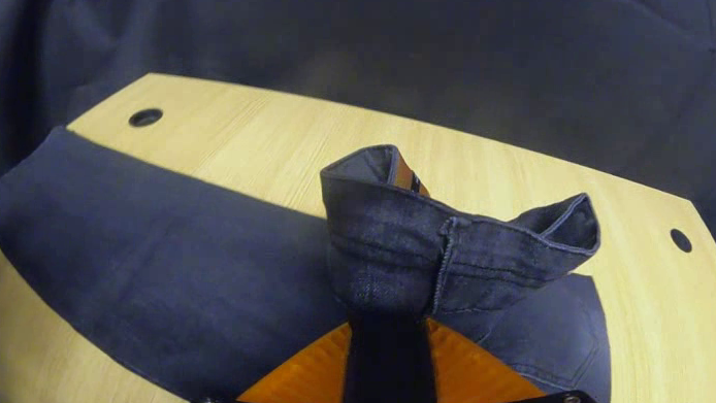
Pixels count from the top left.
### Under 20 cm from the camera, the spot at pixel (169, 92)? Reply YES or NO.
NO.

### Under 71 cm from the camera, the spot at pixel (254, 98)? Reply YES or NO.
YES.

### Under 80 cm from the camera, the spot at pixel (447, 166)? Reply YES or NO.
YES.

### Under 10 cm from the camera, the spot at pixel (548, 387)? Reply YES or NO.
NO.

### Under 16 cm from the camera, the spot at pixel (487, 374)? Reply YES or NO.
YES.

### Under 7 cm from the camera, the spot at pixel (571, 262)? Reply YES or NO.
NO.

